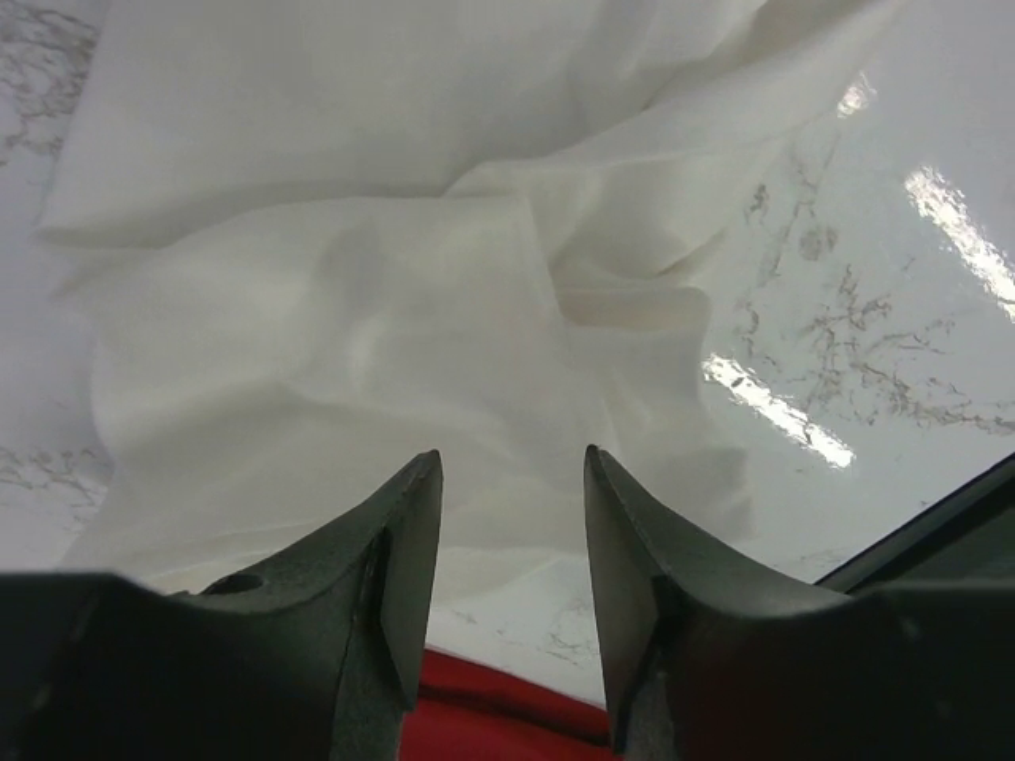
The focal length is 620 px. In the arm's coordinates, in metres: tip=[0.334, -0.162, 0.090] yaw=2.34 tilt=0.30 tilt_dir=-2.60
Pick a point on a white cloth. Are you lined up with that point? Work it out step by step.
White cloth: pixel (371, 233)
Spot straight below the gripper: (497, 321)
Offset right in the image ≈ -0.038 m
Offset up in the image ≈ 0.031 m
Image right, in the arm's axes = (cos(yaw), sin(yaw)) = (cos(2.34), sin(2.34)) = (-0.696, 0.718)
Image up, in the arm's axes = (-sin(yaw), cos(yaw)) = (-0.718, -0.696)
Move = offset right × image right + offset up × image up = -0.038 × (-0.696, 0.718) + 0.031 × (-0.718, -0.696) = (0.004, -0.049) m
New position = tip + move = (0.334, -0.162) + (0.004, -0.049) = (0.338, -0.211) m
Length of the move = √(0.004² + (-0.049)²) = 0.049 m
Lined up (within 0.02 m)? 0.049 ≥ 0.02, so no
